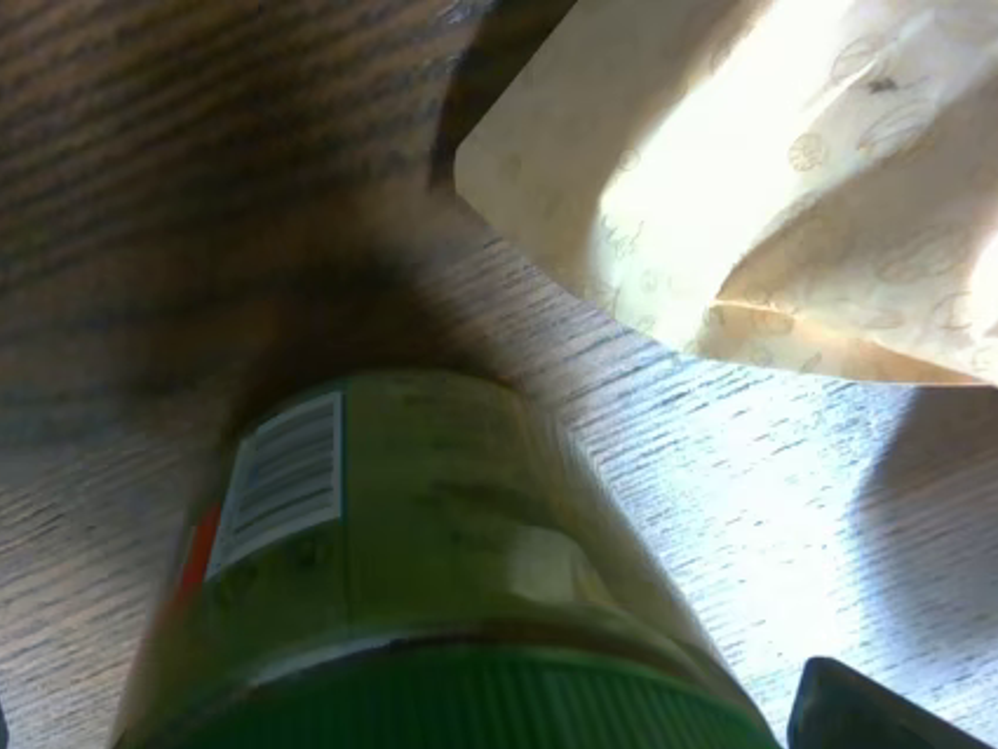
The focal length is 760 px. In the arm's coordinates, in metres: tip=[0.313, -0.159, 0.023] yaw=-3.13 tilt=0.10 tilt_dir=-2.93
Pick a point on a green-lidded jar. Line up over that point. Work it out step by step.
Green-lidded jar: at (433, 672)
Where the gripper would land: (382, 553)
Offset right in the image ~ -0.001 m
Offset up in the image ~ 0.031 m (measured in the arm's xy plane; from this camera angle, the point appears below the landing spot)
Image right, in the arm's axes = (cos(yaw), sin(yaw)) = (cos(-3.13), sin(-3.13)) = (-1.000, -0.012)
Image up, in the arm's axes = (-sin(yaw), cos(yaw)) = (0.012, -1.000)
Move = offset right * image right + offset up * image up = -0.001 * (-1.000, -0.012) + 0.031 * (0.012, -1.000) = (0.001, -0.031) m
New position = tip + move = (0.313, -0.159) + (0.001, -0.031) = (0.314, -0.190) m
Distance to move = sqrt(0.001**2 + (-0.031)**2) = 0.031 m
Lined up already (within 0.02 m)? 0.031 >= 0.02, so no
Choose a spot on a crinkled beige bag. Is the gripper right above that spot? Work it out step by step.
Crinkled beige bag: at (834, 184)
Where the gripper would land: (382, 553)
Offset right in the image ~ 0.049 m
Offset up in the image ~ 0.060 m
Image right, in the arm's axes = (cos(yaw), sin(yaw)) = (cos(-3.13), sin(-3.13)) = (-1.000, -0.012)
Image up, in the arm's axes = (-sin(yaw), cos(yaw)) = (0.012, -1.000)
Move = offset right * image right + offset up * image up = 0.049 * (-1.000, -0.012) + 0.060 * (0.012, -1.000) = (-0.048, -0.061) m
New position = tip + move = (0.313, -0.159) + (-0.048, -0.061) = (0.265, -0.220) m
Distance to move = sqrt((-0.048)**2 + (-0.061)**2) = 0.078 m
Lined up (within 0.02 m)? 0.078 >= 0.02, so no
